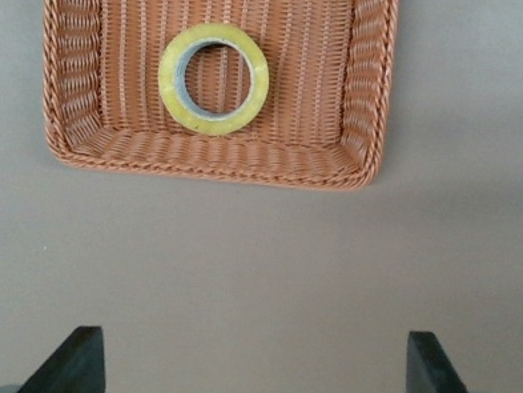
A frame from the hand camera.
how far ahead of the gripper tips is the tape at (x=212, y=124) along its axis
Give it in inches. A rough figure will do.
15 inches

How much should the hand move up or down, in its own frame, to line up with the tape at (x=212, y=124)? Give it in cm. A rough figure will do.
Up 7 centimetres

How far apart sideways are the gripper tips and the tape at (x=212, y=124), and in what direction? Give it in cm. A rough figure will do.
Left 7 centimetres

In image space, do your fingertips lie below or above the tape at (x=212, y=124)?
Below

